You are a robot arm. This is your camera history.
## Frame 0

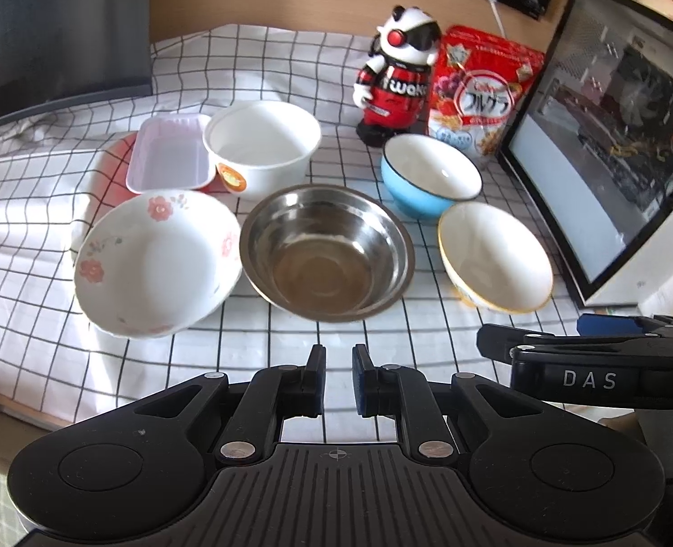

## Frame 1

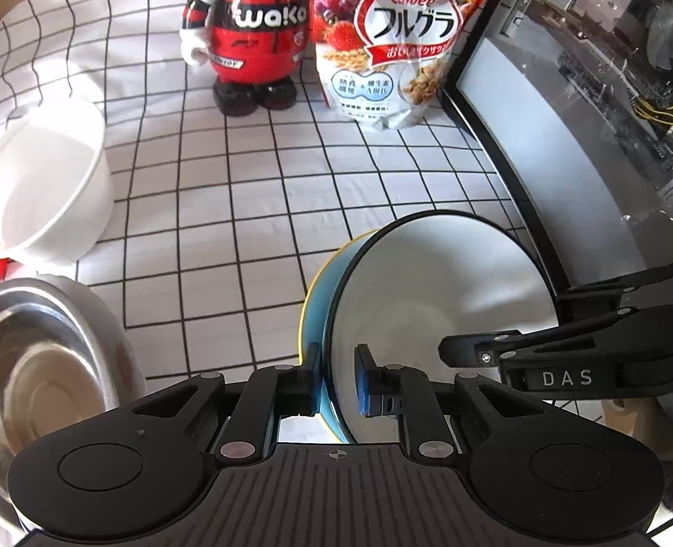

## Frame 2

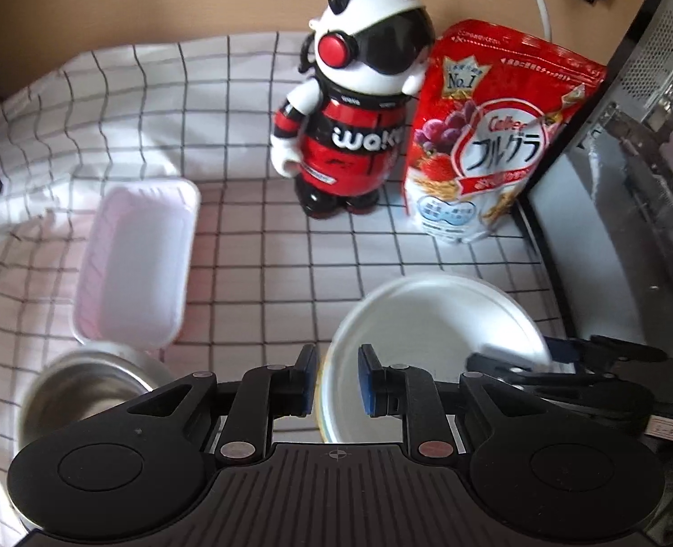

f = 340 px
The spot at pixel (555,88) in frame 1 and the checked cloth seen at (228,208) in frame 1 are 34.6 cm apart.
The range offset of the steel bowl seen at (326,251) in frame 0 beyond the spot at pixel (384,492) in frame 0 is 33.4 cm.
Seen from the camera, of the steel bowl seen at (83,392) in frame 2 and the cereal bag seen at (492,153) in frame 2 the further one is the cereal bag.
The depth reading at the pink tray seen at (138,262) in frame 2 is 30.0 cm.
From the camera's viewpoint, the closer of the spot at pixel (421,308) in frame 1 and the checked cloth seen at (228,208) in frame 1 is the spot at pixel (421,308) in frame 1.
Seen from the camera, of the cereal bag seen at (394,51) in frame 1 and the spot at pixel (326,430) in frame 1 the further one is the cereal bag seen at (394,51) in frame 1.
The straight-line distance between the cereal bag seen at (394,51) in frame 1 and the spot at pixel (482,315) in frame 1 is 24.6 cm.
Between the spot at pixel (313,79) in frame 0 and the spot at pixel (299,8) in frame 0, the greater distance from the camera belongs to the spot at pixel (313,79) in frame 0.
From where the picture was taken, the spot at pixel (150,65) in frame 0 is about 35.9 cm away.
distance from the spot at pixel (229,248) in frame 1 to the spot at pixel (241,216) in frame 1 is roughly 3.1 cm
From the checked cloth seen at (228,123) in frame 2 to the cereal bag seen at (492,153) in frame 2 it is 26.5 cm.
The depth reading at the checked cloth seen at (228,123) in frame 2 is 31.8 cm.
